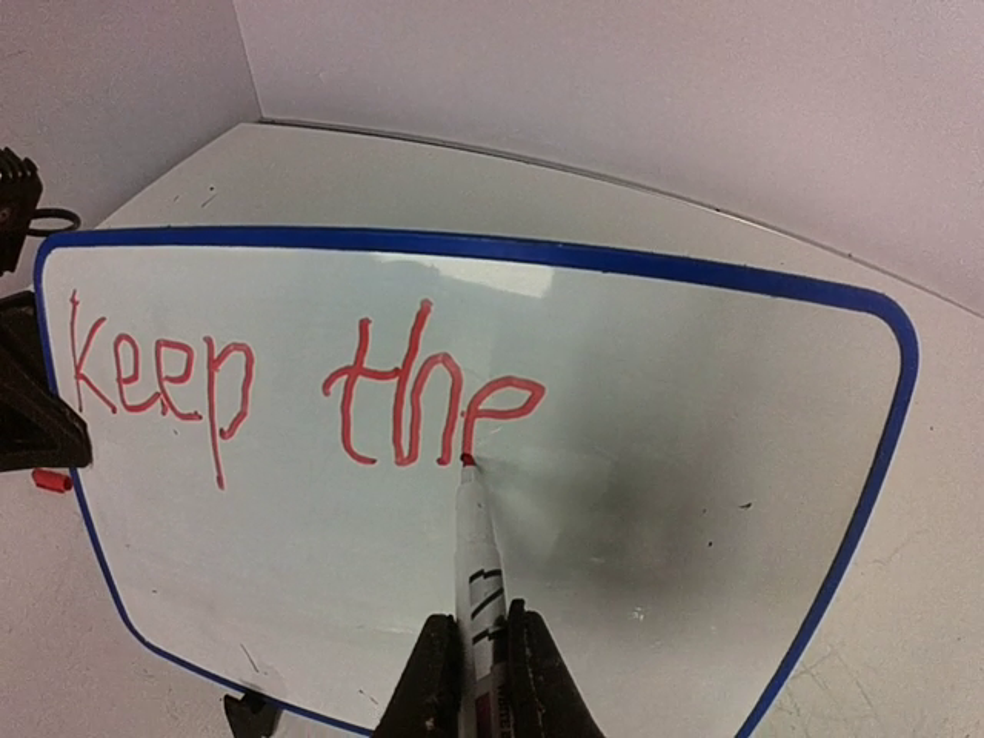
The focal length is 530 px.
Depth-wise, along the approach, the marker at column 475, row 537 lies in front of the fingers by 1.0 in.
